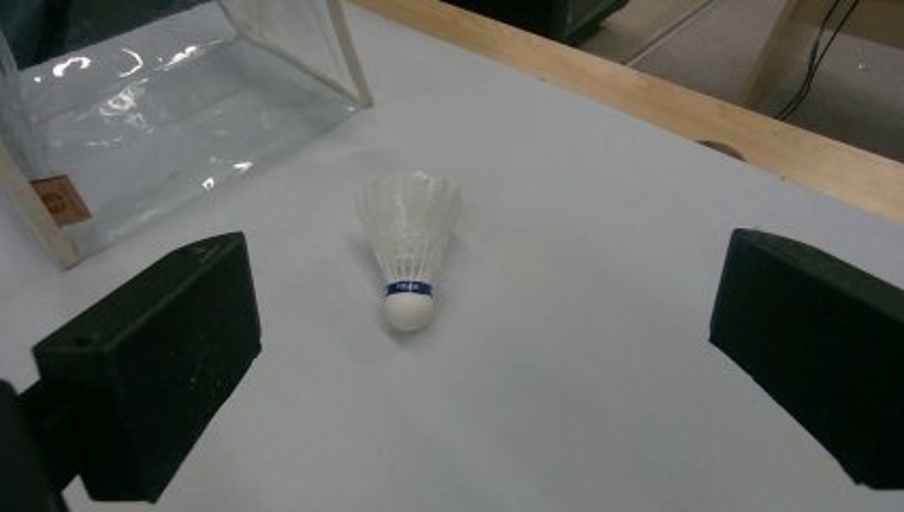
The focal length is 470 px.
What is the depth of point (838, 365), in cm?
6.7
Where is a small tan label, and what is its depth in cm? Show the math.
Position in the image: (58, 199)
Edges: (47, 177), (76, 222)
Size in the image = √((76 - 47)² + (222 - 177)²) = 54 px
Real size ≈ 2.9 cm
Depth = focal length × real size / size in the image = 470 × 2.9 / 54 = 25.2 cm
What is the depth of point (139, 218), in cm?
31.6
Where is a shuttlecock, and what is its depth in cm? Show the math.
Position in the image: (412, 250)
Edges: (409, 173), (409, 331)
Size in the image = 331 - 173 = 158 px
Real size ≈ 8.4 cm
Depth = focal length × real size / size in the image = 470 × 8.4 / 158 = 25.0 cm
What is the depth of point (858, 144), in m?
1.270
